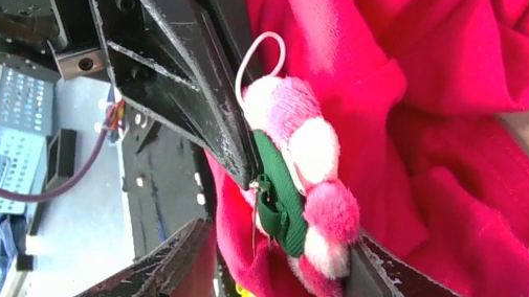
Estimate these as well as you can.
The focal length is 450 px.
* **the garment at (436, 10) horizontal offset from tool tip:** 2.0 inches to the right.
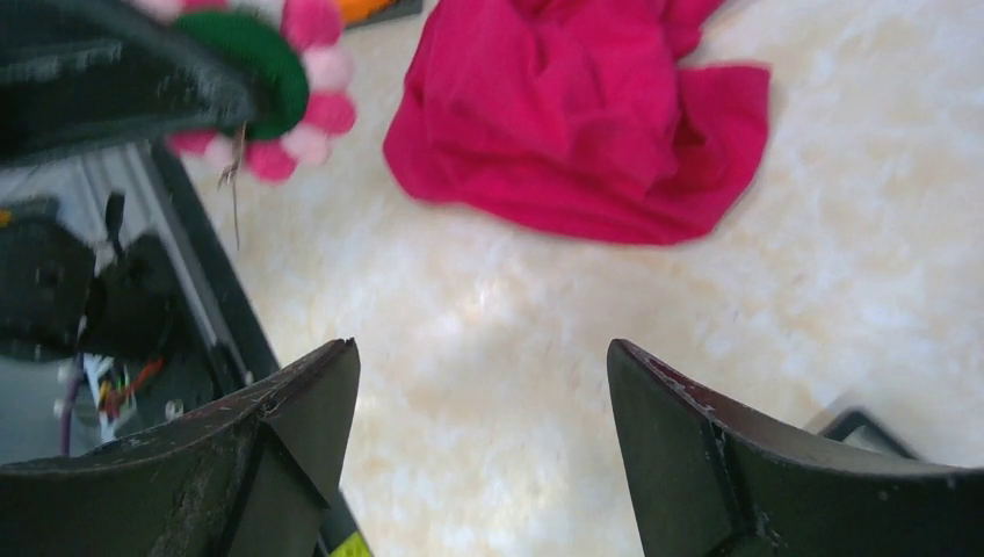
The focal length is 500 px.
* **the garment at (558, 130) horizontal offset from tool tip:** 1.6 inches to the right.
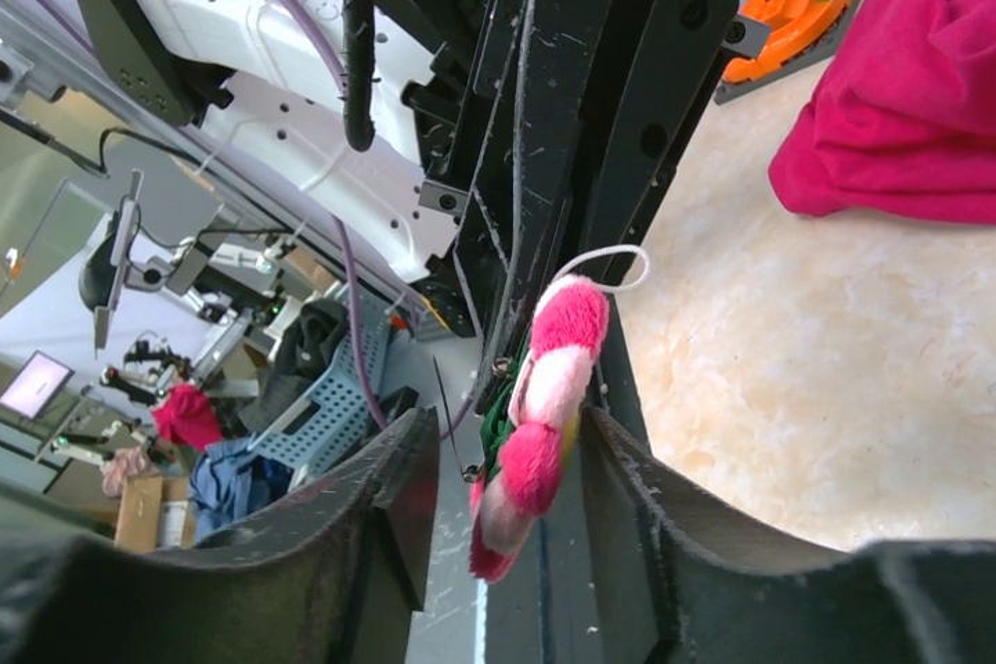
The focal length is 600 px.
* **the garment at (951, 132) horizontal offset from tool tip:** 9.1 inches to the right.
